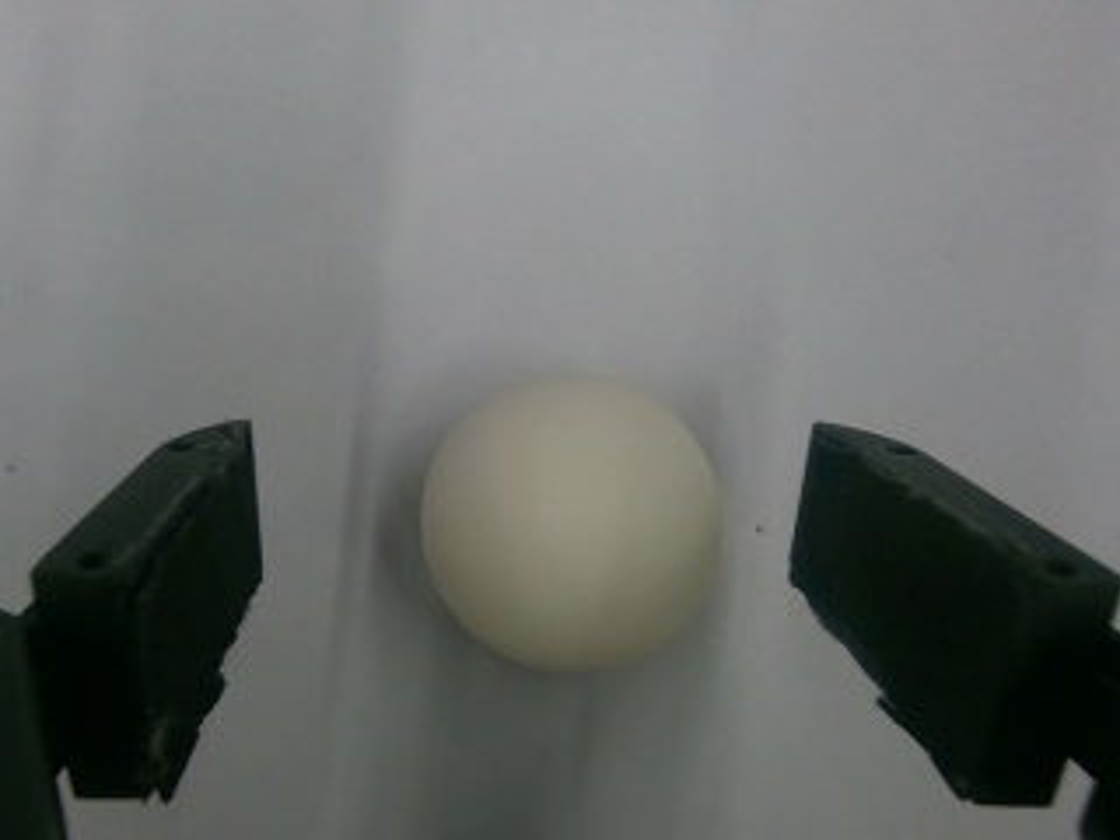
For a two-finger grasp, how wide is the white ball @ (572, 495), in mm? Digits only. 40
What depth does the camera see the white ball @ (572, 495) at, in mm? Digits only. 97
